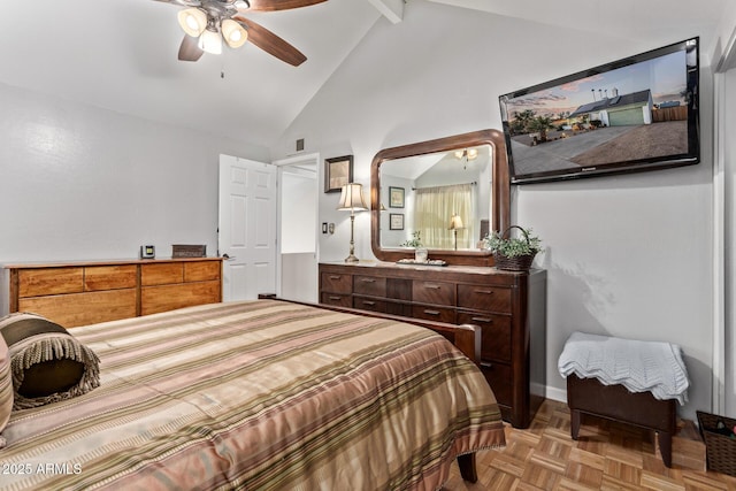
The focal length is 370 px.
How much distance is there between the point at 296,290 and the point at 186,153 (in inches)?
87.9

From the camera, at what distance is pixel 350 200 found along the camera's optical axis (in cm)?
366

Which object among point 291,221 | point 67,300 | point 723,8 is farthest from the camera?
point 291,221

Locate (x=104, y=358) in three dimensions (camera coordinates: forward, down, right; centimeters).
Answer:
(121, 37, -86)

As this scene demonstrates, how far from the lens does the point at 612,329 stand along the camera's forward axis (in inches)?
99.6

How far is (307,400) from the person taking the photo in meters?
0.96

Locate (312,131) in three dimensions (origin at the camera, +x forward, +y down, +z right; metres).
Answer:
(4.41, -1.35, -0.66)

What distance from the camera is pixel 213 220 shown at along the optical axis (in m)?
4.37

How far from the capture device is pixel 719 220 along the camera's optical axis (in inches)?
82.7

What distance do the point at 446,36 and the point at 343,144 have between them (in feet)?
4.75

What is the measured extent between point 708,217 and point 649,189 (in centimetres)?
35

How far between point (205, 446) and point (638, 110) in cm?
274

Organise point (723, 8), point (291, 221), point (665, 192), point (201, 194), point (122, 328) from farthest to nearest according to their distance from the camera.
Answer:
point (291, 221)
point (201, 194)
point (665, 192)
point (723, 8)
point (122, 328)

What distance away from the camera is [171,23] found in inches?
121

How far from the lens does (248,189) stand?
4.51 m

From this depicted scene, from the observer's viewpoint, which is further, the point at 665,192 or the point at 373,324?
the point at 665,192

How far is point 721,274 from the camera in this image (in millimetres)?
2070

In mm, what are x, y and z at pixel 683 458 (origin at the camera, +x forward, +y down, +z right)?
(1942, 1110, 1648)

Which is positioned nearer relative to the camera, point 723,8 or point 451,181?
point 723,8

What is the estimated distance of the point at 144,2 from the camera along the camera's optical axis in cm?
284

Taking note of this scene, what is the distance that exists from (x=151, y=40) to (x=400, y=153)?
7.68 feet

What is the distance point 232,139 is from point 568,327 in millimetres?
4086

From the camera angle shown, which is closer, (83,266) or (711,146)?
(711,146)
